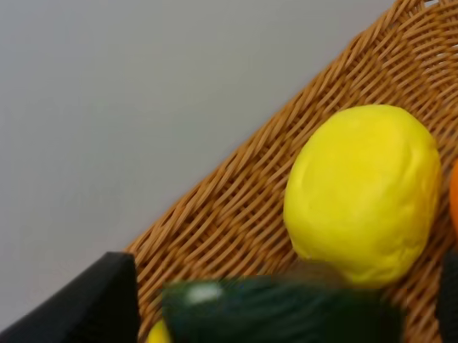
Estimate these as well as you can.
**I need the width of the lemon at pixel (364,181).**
about 6.0 cm

